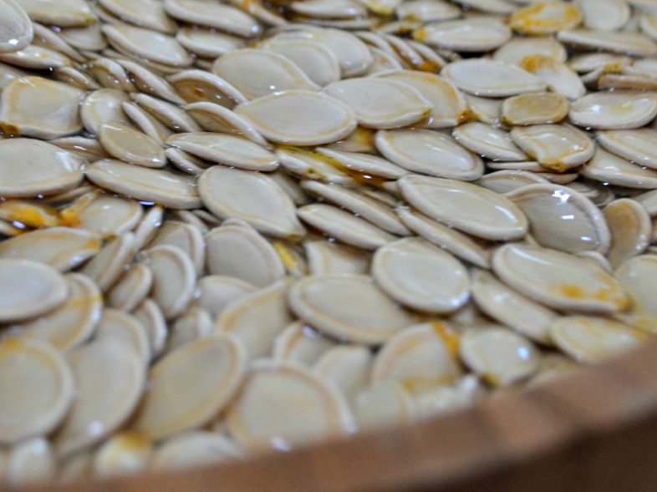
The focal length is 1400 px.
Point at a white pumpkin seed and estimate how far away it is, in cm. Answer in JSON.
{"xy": [558, 280], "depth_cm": 18.5}
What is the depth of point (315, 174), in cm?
20.2
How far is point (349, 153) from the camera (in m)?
0.209
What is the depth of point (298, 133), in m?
0.210
